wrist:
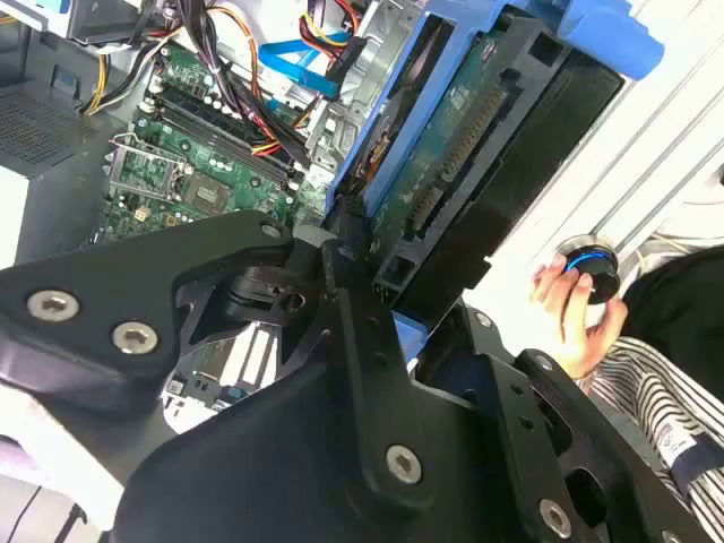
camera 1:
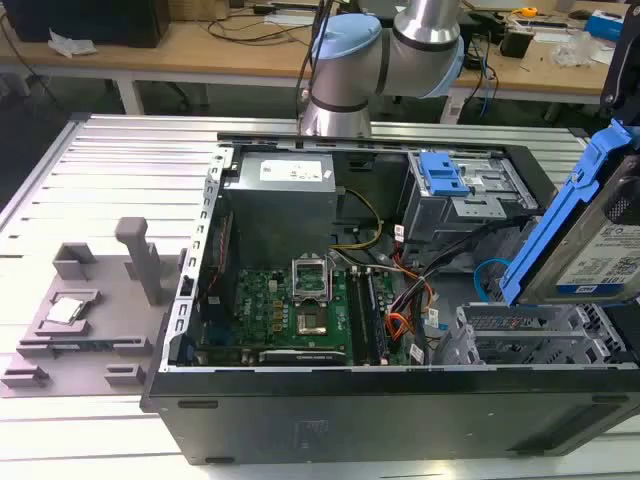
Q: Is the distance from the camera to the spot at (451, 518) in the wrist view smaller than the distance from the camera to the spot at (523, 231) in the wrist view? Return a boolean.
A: true
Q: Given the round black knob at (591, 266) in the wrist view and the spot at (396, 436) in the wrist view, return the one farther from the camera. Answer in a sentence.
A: Checking the round black knob at (591, 266) in the wrist view against the spot at (396, 436) in the wrist view, the farther from the camera turns out to be the round black knob at (591, 266) in the wrist view.
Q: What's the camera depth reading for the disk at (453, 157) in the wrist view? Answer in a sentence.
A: The range from the camera to the disk at (453, 157) in the wrist view is 9.9 centimeters.
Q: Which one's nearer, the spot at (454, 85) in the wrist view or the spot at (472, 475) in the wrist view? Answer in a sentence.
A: When the spot at (454, 85) in the wrist view and the spot at (472, 475) in the wrist view are compared by distance to the camera, the closer is the spot at (472, 475) in the wrist view.
